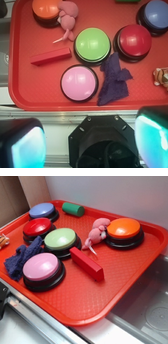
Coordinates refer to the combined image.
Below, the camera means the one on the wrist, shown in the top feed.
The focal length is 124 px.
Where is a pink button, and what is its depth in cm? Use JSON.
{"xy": [79, 83], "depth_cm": 26.0}
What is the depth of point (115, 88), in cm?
27.1
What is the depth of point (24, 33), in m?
0.290
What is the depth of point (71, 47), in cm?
29.1
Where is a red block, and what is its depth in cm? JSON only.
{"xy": [50, 56], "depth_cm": 26.1}
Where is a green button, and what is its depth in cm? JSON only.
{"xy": [92, 45], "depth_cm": 26.0}
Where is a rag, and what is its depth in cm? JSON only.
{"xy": [115, 80], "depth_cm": 26.4}
